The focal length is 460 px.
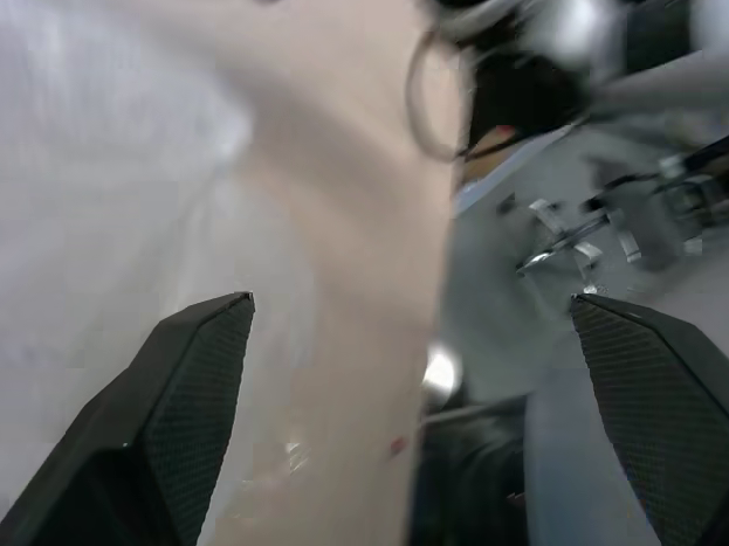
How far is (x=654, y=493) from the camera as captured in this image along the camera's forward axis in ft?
0.234

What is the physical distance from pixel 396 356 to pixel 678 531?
168 millimetres

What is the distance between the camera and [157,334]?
0.248 feet

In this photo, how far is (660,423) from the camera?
0.071 meters

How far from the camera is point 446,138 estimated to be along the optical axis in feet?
1.177

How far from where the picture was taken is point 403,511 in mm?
195

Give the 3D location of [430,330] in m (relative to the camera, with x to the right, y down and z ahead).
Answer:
(0.036, 0.032, 0.255)

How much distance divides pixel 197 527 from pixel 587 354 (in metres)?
0.080

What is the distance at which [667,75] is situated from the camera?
0.853 ft

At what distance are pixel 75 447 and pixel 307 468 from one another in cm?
13.3

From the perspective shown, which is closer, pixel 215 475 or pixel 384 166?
pixel 215 475

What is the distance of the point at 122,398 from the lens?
62mm

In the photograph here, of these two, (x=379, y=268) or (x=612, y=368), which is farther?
(x=379, y=268)

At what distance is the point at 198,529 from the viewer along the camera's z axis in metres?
0.071

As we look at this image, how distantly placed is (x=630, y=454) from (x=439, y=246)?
222 millimetres

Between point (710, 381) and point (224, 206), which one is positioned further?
point (224, 206)

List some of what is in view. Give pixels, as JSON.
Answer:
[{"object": "bag", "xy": [109, 170]}]

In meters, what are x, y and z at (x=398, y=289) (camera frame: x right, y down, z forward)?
(0.018, 0.009, 0.254)
